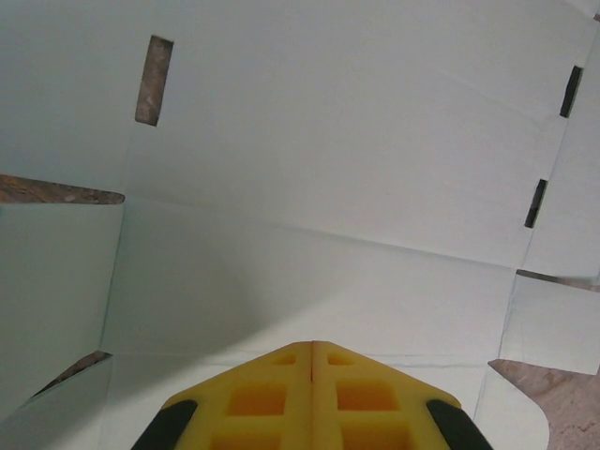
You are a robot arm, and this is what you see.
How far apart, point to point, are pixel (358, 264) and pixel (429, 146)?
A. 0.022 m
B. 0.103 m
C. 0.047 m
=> C
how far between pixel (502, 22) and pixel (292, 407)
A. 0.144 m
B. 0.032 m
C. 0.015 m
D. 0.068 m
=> A
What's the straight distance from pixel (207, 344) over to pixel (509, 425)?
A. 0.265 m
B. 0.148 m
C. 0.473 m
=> B
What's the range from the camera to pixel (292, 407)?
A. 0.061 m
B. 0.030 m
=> A
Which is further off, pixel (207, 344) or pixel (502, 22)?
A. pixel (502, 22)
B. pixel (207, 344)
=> A
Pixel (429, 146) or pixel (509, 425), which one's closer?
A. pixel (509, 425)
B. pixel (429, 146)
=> B
